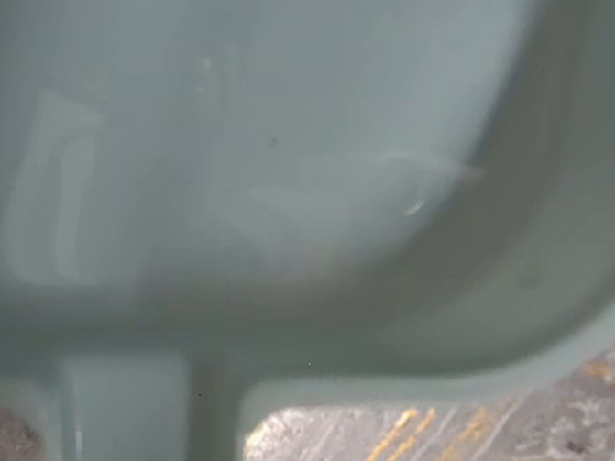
What distance separates the point at <502, 428> from the camera?
Answer: 13.7 cm
What distance separates the point at <588, 411> from the camera?
Answer: 13.9 cm
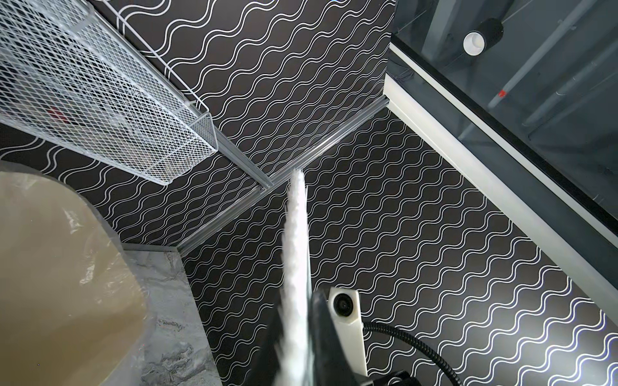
What distance separates the point at <313, 229> from the camera?
Answer: 75.6 cm
What distance separates the point at <287, 300> from the camera?
Answer: 7.1 cm
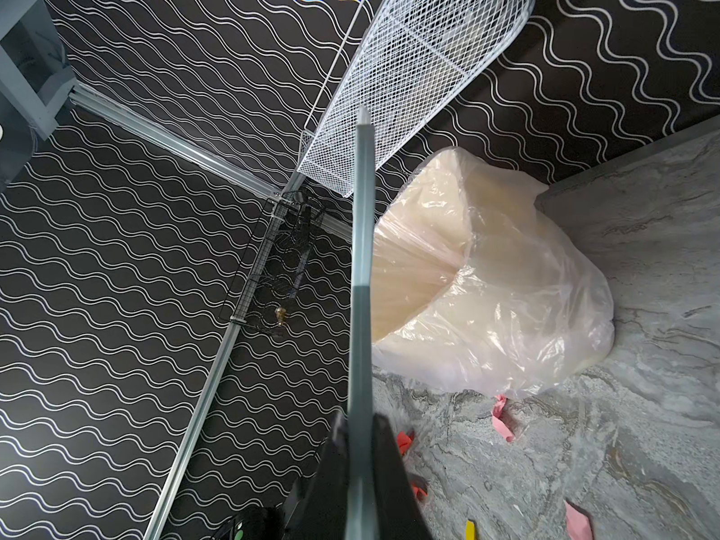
What distance separates the point at <519, 420> from the camera?
Answer: 44.8 cm
What distance separates the point at <454, 224> from the camera?
Answer: 45.0 cm
